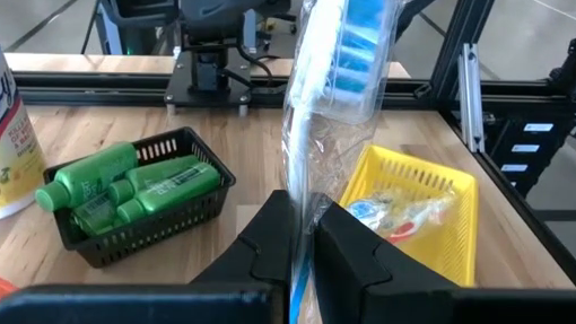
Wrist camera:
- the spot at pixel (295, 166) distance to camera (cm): 10
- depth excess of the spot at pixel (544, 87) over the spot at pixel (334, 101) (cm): 53
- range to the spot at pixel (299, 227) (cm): 10
